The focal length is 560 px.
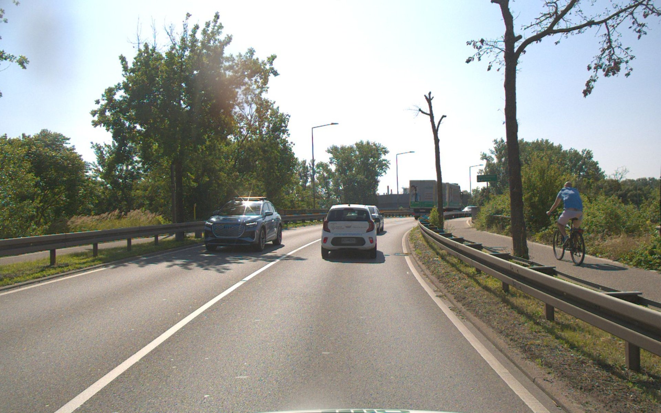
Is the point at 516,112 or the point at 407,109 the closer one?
the point at 516,112

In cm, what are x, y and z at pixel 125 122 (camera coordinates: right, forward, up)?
(-860, 2268, 316)

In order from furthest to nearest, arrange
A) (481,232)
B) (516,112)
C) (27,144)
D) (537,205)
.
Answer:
1. (27,144)
2. (481,232)
3. (537,205)
4. (516,112)

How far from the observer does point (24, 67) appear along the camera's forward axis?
1069 cm

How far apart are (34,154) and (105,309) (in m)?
21.4

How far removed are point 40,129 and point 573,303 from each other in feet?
97.9

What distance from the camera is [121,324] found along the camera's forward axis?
7.02 metres

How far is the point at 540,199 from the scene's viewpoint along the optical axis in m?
19.4

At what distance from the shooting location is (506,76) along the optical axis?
9977 mm

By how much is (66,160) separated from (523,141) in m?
24.0

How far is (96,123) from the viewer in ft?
67.7

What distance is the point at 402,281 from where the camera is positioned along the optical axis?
36.6ft

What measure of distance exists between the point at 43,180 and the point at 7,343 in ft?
75.9

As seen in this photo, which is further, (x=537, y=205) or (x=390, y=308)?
(x=537, y=205)

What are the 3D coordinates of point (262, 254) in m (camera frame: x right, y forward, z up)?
(-2.20, 16.56, -1.47)

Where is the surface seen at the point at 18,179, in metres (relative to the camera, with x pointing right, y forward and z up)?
(-13.15, 23.02, 0.94)

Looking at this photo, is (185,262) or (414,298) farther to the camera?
(185,262)

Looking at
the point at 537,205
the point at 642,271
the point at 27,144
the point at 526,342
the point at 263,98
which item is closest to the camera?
the point at 526,342

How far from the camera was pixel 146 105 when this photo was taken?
20045mm

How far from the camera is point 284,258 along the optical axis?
610 inches

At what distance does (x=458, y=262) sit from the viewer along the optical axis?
40.8ft

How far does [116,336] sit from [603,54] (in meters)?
8.84

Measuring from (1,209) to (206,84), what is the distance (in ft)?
30.8
